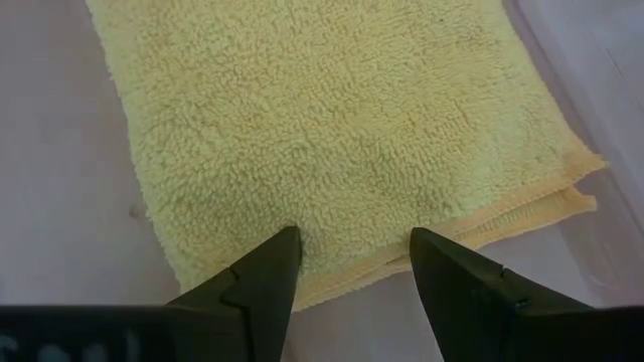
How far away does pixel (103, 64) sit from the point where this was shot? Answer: ~4.0 inches
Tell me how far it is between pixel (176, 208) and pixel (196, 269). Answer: ~0.8 inches
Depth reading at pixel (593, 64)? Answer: ~5.2 inches
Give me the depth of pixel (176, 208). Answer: ~3.9 inches
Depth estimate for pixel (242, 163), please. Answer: ~4.1 inches
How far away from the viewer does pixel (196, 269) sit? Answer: ~3.8 inches
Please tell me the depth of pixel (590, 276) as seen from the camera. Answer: ~4.7 inches
